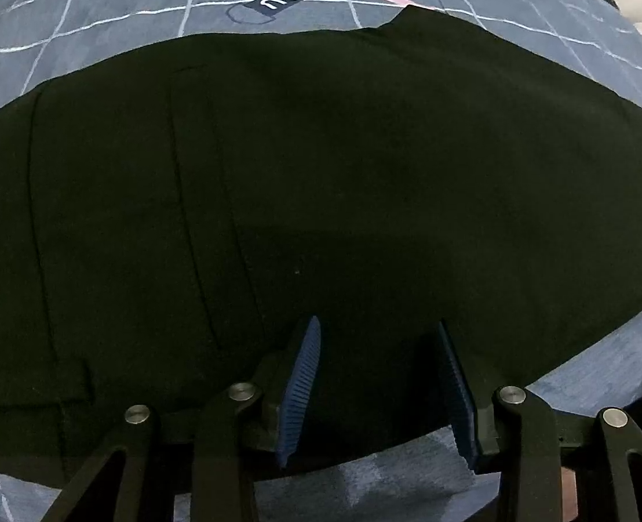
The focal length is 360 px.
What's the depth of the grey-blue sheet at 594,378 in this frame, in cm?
I'd estimate 13.7cm.
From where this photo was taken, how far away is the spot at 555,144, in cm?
Maybe 17.0cm.
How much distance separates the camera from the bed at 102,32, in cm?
Approximately 18.6cm.
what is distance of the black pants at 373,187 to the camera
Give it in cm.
I'd say 13.8cm.
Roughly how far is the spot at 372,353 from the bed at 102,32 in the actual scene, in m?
Estimated: 0.276m.
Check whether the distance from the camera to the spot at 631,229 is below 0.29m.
Yes.
